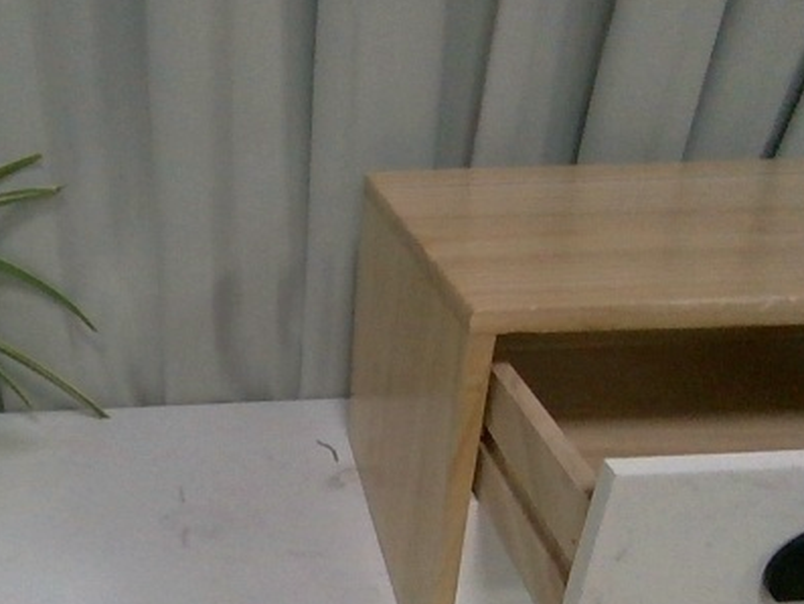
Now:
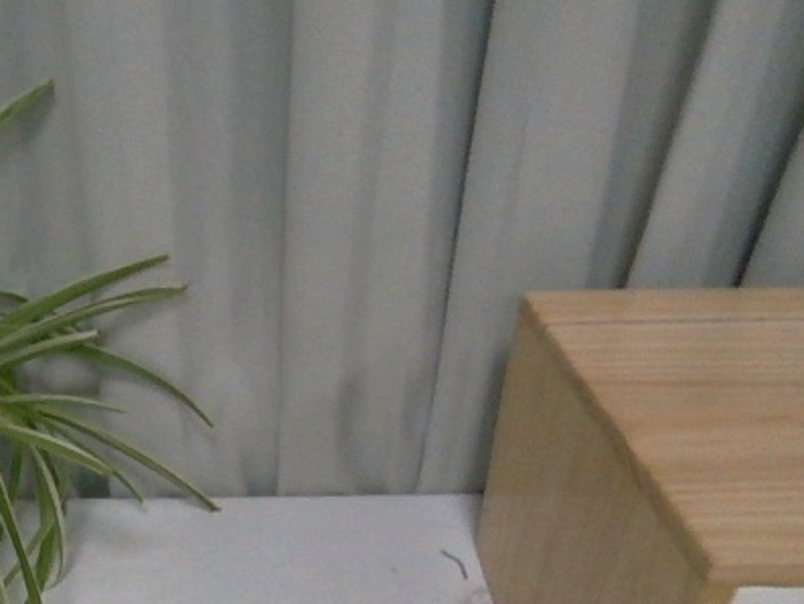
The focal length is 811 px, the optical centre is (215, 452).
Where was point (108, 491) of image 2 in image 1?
[1, 405]
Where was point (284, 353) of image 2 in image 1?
[159, 255]
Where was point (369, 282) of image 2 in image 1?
[233, 181]
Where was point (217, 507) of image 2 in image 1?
[107, 415]
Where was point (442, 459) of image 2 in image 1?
[319, 361]
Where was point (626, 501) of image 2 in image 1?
[425, 302]
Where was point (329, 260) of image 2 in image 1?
[193, 158]
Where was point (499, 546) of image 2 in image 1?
[361, 420]
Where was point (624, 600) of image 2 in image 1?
[428, 393]
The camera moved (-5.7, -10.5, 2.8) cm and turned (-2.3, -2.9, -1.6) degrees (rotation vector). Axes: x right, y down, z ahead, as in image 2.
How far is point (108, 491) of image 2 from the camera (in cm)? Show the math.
Same point in image 1: (1, 405)
Lens distortion: small
Corrected for the turn = (1, 405) rotated by (2.3, 2.9, 1.6) degrees = (46, 368)
Disparity in y = 368 - 491 = -123 px
Pixels from centre = 368 - 452 = -84 px
Depth = (focal length × move down - pixels from centre × move ahead) / disparity = (811 × (-10.5) - (-84) × 2.8) / (-123) = (-8515.5 - (-235.2)) / (-123) = -8280.3 / (-123) = 67.3 cm
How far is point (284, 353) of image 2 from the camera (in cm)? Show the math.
Same point in image 1: (159, 255)
Lens distortion: small
Corrected for the turn = (159, 255) rotated by (2.3, 2.9, 1.6) degrees = (206, 220)
Disparity in y = 220 - 353 = -133 px
Pixels from centre = 220 - 452 = -232 px
Depth = (focal length × move down - pixels from centre × move ahead) / disparity = (811 × (-10.5) - (-232) × 2.8) / (-133) = (-8515.5 - (-649.6)) / (-133) = -7865.9 / (-133) = 59.1 cm
